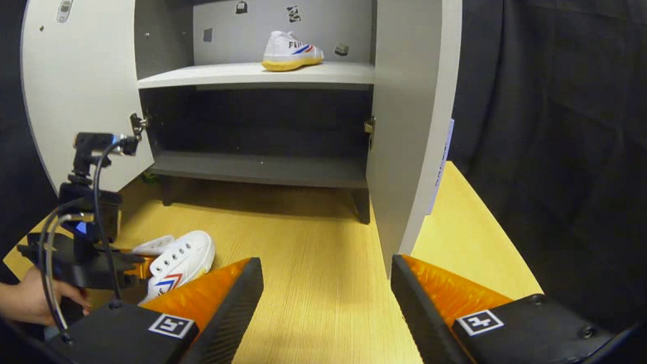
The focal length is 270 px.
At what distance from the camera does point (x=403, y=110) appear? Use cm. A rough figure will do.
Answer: Maybe 25 cm.
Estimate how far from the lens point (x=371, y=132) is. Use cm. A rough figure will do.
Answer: 43 cm.
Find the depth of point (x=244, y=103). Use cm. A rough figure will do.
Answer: Around 72 cm.
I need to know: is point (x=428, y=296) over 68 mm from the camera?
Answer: yes
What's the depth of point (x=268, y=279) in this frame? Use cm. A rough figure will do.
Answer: Approximately 43 cm.
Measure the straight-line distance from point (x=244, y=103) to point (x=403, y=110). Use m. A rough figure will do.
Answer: The distance is about 0.60 m.
